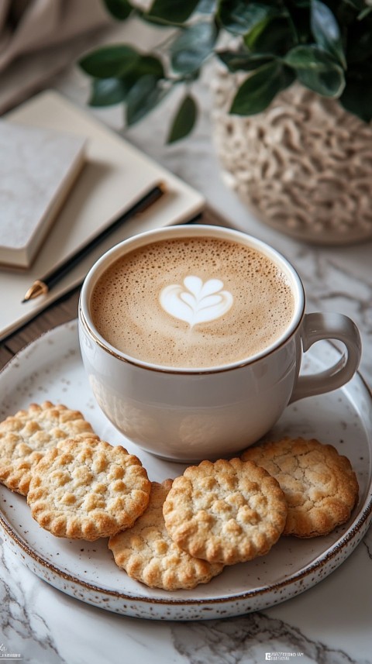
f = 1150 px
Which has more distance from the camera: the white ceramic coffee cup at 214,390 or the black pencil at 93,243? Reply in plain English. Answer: Of the black pencil at 93,243 and the white ceramic coffee cup at 214,390, the one farther from the camera is the black pencil.
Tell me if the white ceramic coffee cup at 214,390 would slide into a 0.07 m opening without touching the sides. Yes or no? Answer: No
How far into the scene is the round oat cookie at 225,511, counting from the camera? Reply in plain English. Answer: From the viewpoint of this photo, the round oat cookie at 225,511 is 0.494 m away.
